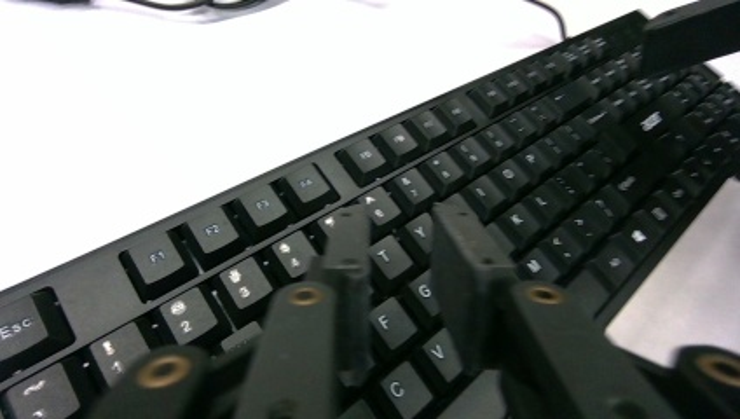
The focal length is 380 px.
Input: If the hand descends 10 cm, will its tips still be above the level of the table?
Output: no
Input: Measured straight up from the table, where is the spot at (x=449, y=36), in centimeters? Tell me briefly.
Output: Its height is 0.0 cm.
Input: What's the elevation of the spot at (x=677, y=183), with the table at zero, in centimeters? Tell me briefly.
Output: Its height is 1.9 cm.
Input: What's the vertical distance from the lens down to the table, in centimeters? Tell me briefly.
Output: The camera is at 14.6 cm.
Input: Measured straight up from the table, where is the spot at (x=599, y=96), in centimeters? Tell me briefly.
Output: Its height is 2.0 cm.
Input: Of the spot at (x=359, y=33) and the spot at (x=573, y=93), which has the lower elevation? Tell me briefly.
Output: It's the spot at (x=359, y=33).
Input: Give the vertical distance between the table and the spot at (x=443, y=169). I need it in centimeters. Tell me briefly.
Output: Its height is 2.2 cm.
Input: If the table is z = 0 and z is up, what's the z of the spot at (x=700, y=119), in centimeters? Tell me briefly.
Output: It's 1.9 cm up.
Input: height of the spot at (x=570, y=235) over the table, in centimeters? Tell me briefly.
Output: Its height is 2.0 cm.
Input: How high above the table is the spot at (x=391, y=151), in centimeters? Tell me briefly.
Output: Its height is 2.2 cm.
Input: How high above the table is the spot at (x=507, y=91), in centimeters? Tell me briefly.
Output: Its height is 2.4 cm.
